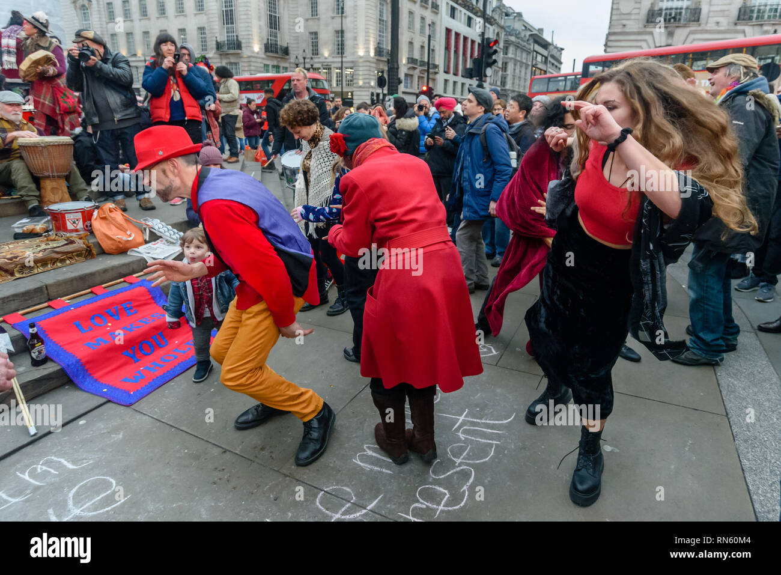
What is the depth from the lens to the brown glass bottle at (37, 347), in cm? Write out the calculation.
Edges: (31, 322), (40, 365)
True size across the view ≈ 34.0 cm
Size in the image = √((40 − 31)² + (365 − 322)²) = 44 px
Focal length ≈ 450 px
Distance from the camera = focal length × true size / size in the image = 450 × 34.0 / 44 = 347.7 cm
